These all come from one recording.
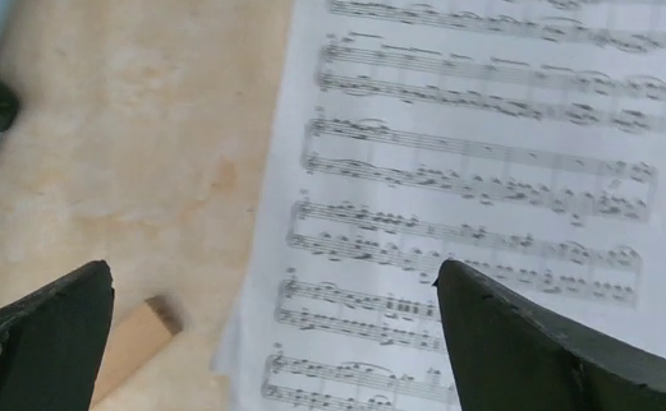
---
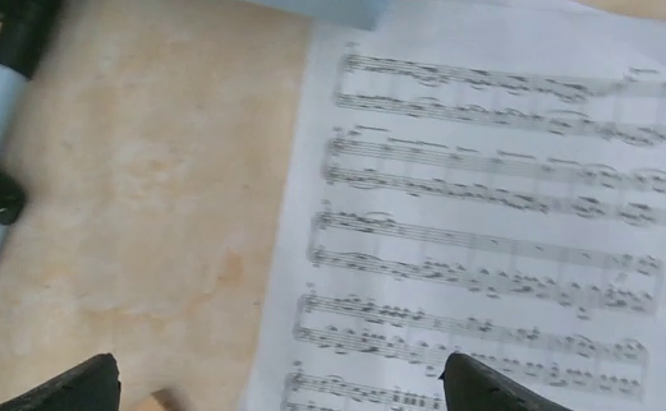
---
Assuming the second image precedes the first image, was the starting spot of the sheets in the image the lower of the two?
Yes.
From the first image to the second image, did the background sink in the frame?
Yes.
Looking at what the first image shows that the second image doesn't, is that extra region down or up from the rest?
Down.
